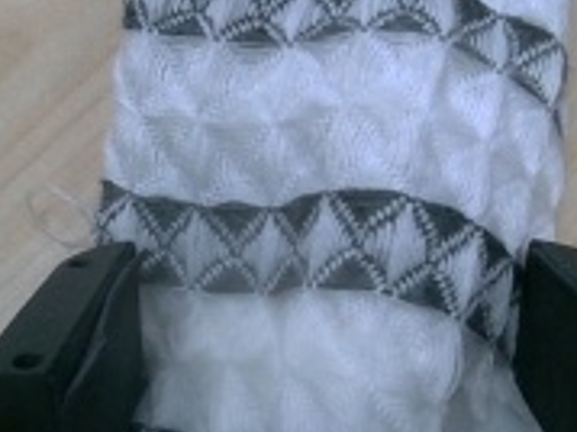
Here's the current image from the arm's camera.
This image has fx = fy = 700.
camera-to-point at (169, 75) minus camera-to-point at (33, 311) in cm? Digits only. Answer: 2.8
Order the patterned cloth at (336, 185) and the point at (27, 288) by distance to the camera: which is closest? Answer: patterned cloth at (336, 185)
Judge whether the point at (398, 17) lies more than 21 centimetres away from the camera. Return a boolean. Answer: false
how far between the point at (104, 207) and the patterned cloth at (336, 185)
Use cm. Digits only. Answer: 3.2
how far apart the point at (485, 349) and the point at (169, 75)
Use cm. Digits only. Answer: 5.6
Guess how far the point at (485, 349) is from the lens. Use cm. Digits only. Answer: 8.2
Give me the depth of the point at (104, 207). Use cm. Digits only. Answer: 9.5
Compute the depth of the point at (124, 182) in camera coordinates. Use cm. Digits only. Answer: 9.7
